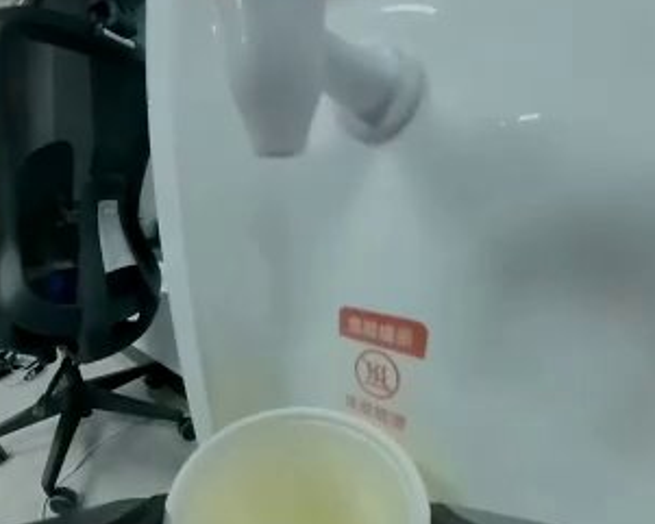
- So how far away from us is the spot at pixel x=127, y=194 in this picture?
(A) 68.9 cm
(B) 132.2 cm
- (A)
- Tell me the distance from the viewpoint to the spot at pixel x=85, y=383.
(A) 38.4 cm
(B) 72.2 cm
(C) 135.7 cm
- (B)
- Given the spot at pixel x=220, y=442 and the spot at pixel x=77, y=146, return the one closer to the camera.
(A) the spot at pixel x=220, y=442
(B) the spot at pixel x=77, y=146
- (A)
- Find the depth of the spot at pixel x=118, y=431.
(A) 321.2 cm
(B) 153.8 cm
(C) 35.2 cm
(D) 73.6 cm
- (D)
